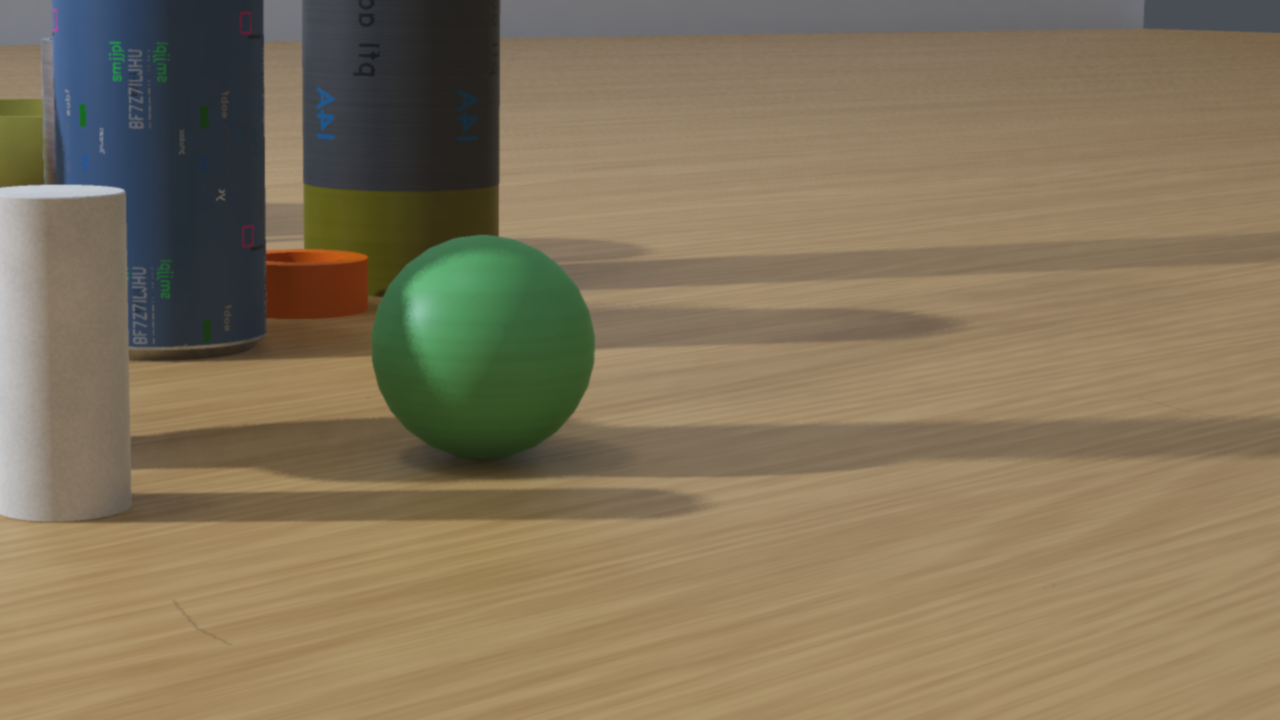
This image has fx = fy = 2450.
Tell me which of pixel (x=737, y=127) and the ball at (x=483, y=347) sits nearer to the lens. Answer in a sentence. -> The ball at (x=483, y=347) is closer.
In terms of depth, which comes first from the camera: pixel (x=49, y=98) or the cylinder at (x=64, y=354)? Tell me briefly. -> The cylinder at (x=64, y=354).
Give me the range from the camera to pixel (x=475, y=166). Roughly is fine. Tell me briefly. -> About 93 cm.
